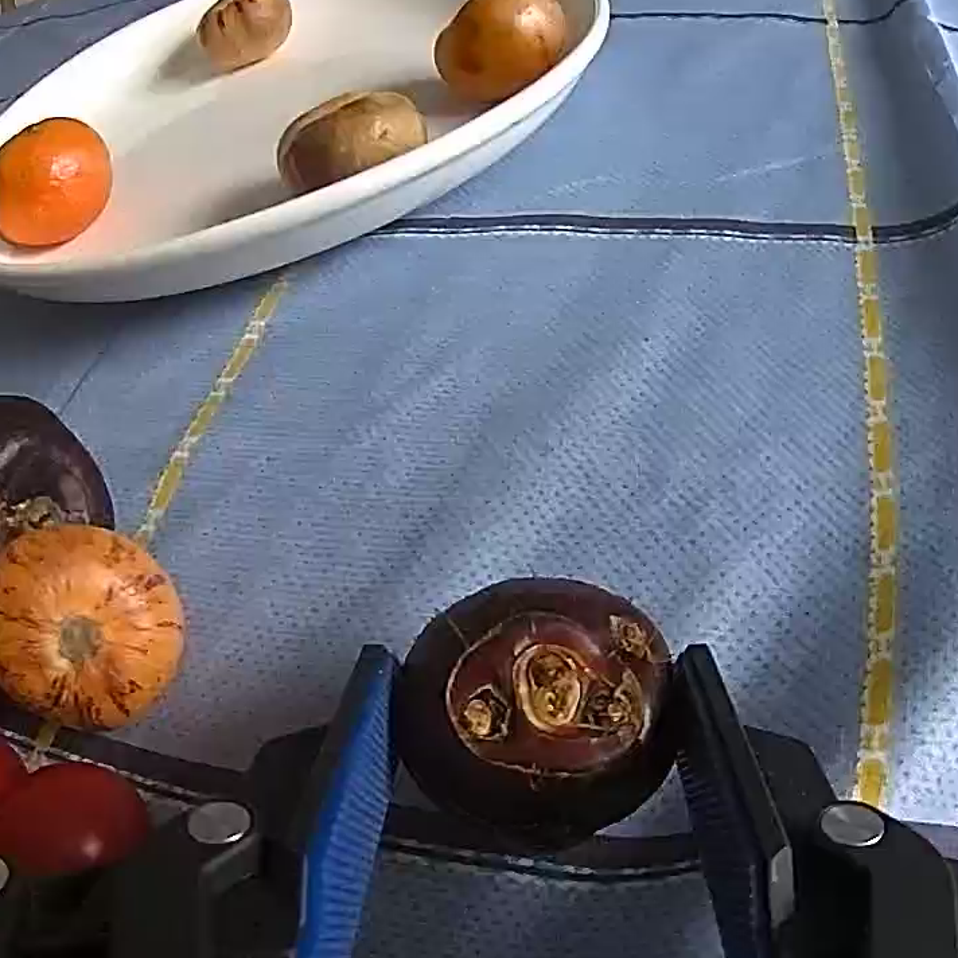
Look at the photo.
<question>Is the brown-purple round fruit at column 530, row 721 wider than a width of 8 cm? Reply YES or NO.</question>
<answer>NO</answer>
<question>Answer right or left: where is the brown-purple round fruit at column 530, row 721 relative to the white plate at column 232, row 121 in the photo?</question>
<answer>right</answer>
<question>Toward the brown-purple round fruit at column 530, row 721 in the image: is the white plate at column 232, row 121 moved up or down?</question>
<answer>down</answer>
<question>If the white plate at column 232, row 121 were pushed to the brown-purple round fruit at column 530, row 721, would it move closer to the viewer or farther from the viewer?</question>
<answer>closer</answer>
